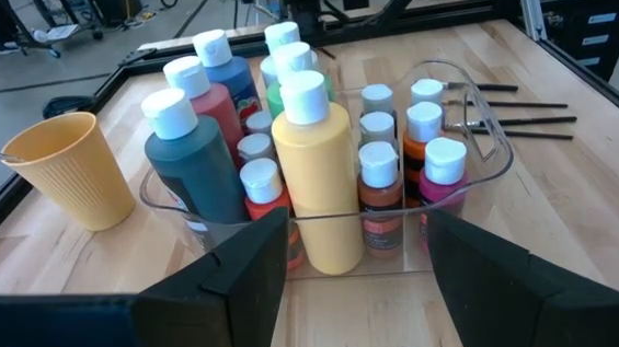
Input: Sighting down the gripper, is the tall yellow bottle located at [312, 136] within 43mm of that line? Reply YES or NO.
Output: YES
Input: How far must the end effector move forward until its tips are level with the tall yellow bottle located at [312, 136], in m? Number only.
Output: 0.102
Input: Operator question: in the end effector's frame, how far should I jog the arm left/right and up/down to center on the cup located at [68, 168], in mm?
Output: left 238, down 56
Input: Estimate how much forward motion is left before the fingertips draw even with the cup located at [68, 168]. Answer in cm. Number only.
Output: 19.1
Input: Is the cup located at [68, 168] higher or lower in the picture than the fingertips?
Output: higher
